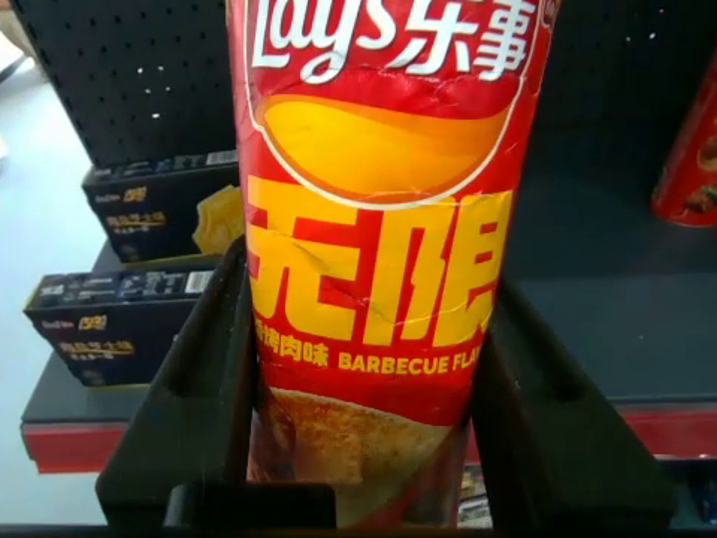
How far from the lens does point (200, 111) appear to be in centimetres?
50.8

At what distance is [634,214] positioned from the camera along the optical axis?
1.702 feet

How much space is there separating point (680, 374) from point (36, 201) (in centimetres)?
233.3

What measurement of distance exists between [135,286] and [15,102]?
2955 mm

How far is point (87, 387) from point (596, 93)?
0.557 meters

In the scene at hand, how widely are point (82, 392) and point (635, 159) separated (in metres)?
0.604

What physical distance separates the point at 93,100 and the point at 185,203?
157mm

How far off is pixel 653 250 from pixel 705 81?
146 mm

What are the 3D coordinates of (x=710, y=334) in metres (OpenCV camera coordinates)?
(0.277, 0.052, 0.415)

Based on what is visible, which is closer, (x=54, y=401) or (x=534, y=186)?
(x=54, y=401)

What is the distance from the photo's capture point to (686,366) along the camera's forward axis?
1.293ft

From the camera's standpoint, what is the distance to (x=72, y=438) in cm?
38.0

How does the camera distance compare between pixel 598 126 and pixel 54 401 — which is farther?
pixel 598 126

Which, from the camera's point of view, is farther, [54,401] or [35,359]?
[35,359]

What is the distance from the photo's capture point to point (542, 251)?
0.486 m

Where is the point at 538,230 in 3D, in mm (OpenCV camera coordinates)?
(178, -37, 506)

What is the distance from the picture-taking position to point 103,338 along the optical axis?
34.8cm

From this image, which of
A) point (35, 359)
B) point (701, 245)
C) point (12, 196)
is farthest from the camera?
point (12, 196)

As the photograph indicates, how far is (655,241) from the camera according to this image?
0.491 meters

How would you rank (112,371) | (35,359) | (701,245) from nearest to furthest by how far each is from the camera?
(112,371), (701,245), (35,359)

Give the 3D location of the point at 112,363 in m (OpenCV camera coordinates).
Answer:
(-0.191, 0.074, 0.373)

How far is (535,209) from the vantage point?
0.528m

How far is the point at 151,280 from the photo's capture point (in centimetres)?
33.6
